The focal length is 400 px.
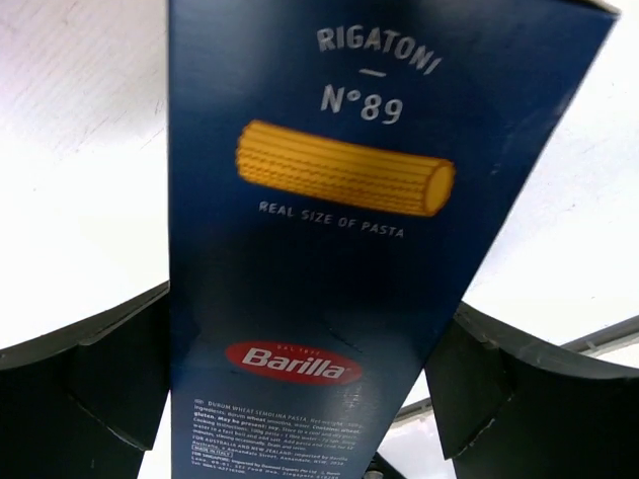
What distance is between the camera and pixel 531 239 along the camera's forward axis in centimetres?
25.4

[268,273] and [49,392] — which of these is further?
[268,273]

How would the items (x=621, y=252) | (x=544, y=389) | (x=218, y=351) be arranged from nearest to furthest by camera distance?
(x=544, y=389) < (x=218, y=351) < (x=621, y=252)

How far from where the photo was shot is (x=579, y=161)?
0.738 ft

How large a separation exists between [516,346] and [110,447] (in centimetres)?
9.6

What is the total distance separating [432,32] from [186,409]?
130 mm

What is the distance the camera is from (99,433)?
0.292 feet

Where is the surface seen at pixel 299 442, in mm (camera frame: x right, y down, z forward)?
(-7, 73, 141)

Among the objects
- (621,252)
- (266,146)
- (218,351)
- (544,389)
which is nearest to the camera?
(544,389)

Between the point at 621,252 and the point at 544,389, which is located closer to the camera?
the point at 544,389

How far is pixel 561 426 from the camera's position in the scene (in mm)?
61

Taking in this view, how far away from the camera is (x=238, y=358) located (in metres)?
0.12

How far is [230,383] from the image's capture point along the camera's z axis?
4.98 inches

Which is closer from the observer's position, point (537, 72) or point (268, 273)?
point (537, 72)

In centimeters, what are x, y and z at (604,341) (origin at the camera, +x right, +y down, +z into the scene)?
(22.0, 7.9, 30.6)

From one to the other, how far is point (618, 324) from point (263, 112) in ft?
1.08

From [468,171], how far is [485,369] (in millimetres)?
43

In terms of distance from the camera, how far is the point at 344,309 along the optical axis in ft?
0.36

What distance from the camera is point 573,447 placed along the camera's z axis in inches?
2.38

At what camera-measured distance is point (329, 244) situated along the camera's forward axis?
0.10 meters

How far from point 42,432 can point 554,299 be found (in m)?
0.30

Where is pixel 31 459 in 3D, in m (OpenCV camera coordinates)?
(-0.052, 0.040, 0.070)

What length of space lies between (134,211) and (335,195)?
19.8cm
